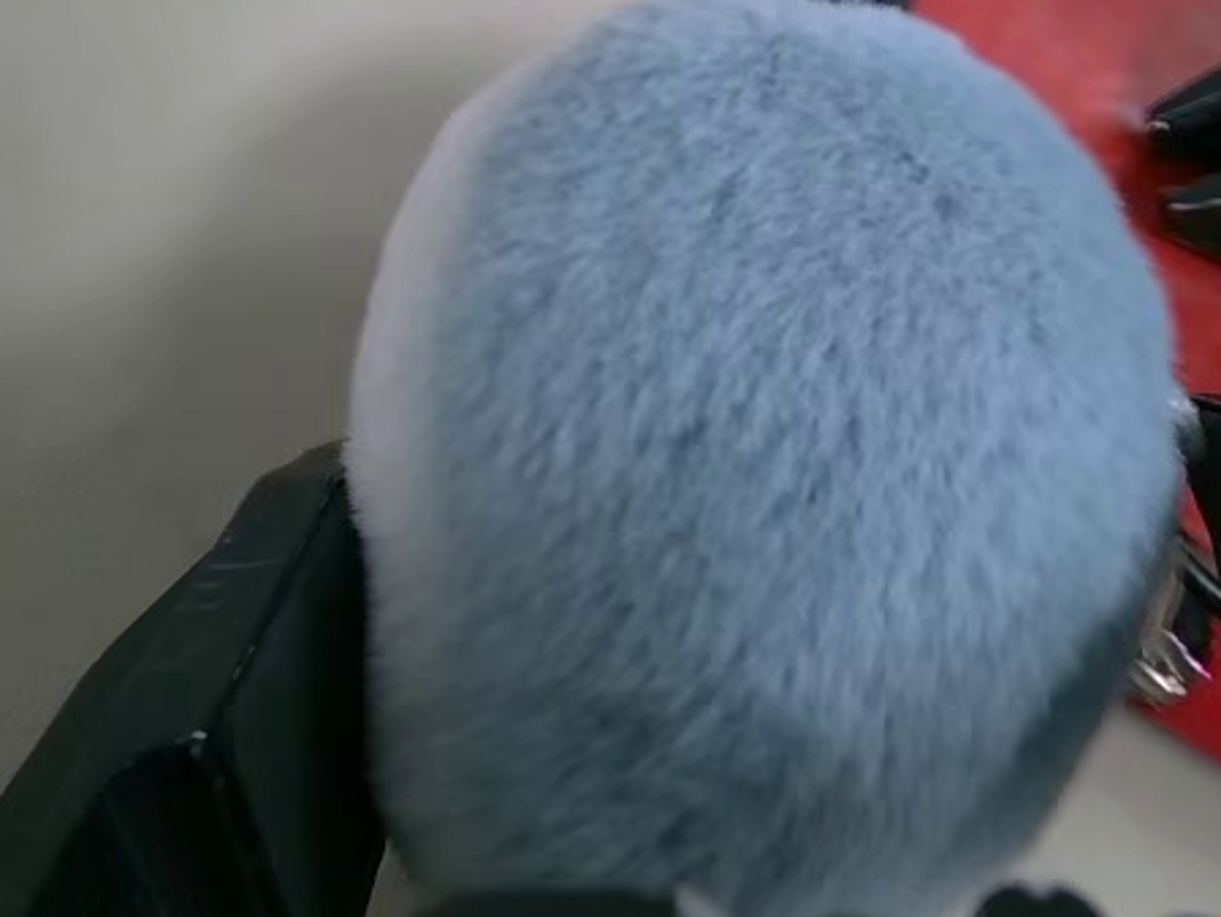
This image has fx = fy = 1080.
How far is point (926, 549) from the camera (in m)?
0.066
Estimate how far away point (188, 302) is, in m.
0.114
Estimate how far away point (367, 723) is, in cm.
7.2
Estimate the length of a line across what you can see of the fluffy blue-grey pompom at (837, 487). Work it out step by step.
Actual size ≈ 5.8 cm
Edges: (353, 379), (1161, 560)
Apparent size = sqrt((1161 - 353)^2 + (560 - 379)^2) = 828 px
